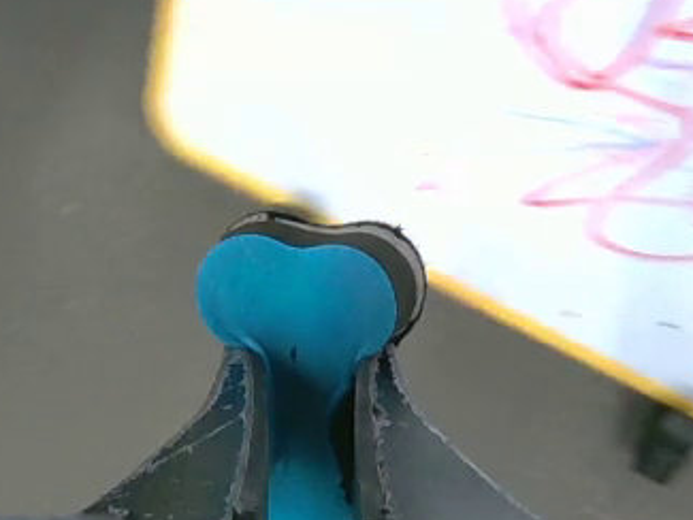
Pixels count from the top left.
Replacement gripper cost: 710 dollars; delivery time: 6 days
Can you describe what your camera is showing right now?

A blue object with a dark, padded-looking end sits between two worn gripper fingers, next to a yellow-edged white board with pink and red scribbles on a grey surface.

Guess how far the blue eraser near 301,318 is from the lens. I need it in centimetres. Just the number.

13.2

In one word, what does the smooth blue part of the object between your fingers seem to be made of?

Plastic

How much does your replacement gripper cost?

710 dollars

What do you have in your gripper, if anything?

I have a blue, eraser-like object between my fingers.

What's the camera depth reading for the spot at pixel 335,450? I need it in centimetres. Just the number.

10.0

